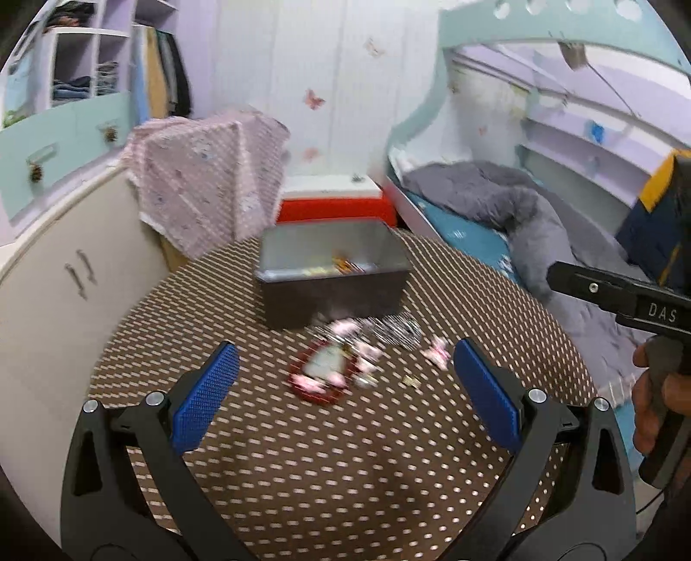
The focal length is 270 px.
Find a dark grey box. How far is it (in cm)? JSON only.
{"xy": [301, 285], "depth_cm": 22.3}
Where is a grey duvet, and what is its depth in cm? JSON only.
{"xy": [545, 230], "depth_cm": 73.9}
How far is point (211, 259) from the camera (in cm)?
33.8
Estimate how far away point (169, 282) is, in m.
0.289
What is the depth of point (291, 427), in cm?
17.5
